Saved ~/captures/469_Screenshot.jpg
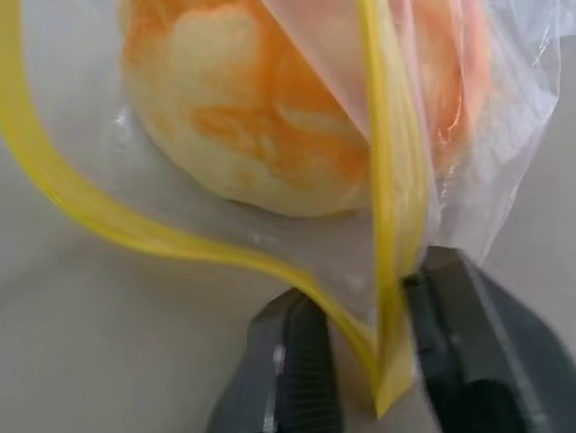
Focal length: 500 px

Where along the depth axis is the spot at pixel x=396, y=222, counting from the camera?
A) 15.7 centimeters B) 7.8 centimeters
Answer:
B)
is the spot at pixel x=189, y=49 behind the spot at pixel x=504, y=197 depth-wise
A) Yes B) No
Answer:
B)
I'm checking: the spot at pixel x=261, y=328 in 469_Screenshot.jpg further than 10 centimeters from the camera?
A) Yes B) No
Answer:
B)
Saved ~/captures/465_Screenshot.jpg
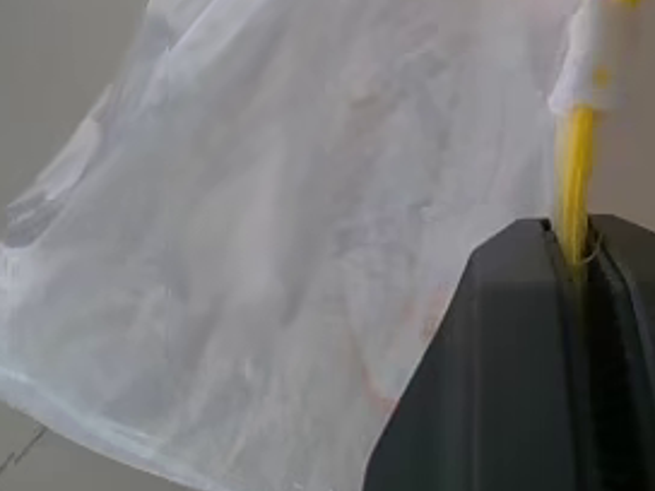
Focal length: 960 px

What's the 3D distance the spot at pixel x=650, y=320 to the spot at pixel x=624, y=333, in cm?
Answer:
0.2 centimeters.
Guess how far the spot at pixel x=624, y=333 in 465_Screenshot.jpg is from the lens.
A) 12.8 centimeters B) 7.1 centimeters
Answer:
B)
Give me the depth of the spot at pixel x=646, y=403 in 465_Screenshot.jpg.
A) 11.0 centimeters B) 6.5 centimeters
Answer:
B)
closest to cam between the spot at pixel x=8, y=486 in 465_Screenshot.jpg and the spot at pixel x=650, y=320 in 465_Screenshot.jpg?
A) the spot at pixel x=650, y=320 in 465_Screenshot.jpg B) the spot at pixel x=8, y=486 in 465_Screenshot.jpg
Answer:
A)
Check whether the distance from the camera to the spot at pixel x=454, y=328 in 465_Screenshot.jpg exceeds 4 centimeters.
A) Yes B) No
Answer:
A)
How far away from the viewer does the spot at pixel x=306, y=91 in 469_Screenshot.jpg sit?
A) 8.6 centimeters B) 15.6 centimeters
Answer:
A)
